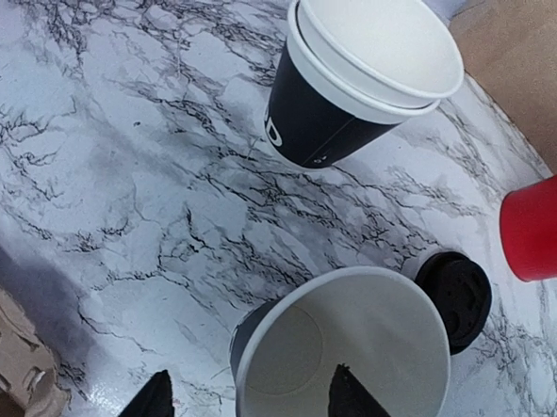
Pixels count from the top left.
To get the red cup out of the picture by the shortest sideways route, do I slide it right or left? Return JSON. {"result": "right"}
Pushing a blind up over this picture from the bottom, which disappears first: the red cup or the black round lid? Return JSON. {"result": "the black round lid"}
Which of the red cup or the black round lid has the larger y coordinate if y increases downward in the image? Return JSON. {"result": "the black round lid"}
